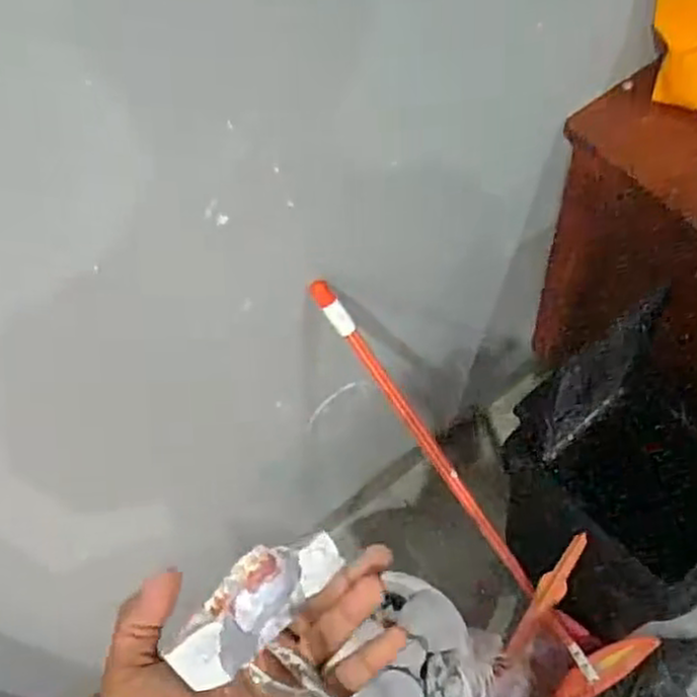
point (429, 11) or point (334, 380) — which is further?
point (334, 380)

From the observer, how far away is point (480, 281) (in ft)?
3.774

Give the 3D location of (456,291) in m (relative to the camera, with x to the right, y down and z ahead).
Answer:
(0.162, -0.082, 1.144)

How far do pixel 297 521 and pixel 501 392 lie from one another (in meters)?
0.513

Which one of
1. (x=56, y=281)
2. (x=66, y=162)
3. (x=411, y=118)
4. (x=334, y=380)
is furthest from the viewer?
(x=334, y=380)

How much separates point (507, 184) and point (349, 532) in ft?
2.390

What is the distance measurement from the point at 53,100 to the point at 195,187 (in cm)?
13.0

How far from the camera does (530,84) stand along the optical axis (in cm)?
100.7

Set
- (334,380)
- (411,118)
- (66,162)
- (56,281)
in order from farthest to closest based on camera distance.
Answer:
(334,380), (411,118), (56,281), (66,162)

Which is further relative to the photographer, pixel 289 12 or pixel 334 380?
pixel 334 380

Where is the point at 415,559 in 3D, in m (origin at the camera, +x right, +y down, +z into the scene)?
(0.130, 0.408, 1.434)

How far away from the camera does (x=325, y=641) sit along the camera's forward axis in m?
0.380

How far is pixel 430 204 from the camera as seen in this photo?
3.527 feet

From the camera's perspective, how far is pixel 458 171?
3.469 ft

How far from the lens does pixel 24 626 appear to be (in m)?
0.935

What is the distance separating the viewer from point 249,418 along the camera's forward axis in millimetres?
1047

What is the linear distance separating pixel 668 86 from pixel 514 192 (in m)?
0.232

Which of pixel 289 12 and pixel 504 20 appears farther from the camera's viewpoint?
pixel 504 20

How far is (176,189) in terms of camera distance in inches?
29.32

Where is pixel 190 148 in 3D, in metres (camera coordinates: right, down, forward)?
(-0.138, -0.175, 0.734)

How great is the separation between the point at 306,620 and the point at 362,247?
0.742 metres

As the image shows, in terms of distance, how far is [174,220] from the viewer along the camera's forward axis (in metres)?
0.756

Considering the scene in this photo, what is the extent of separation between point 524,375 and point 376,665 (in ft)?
3.860
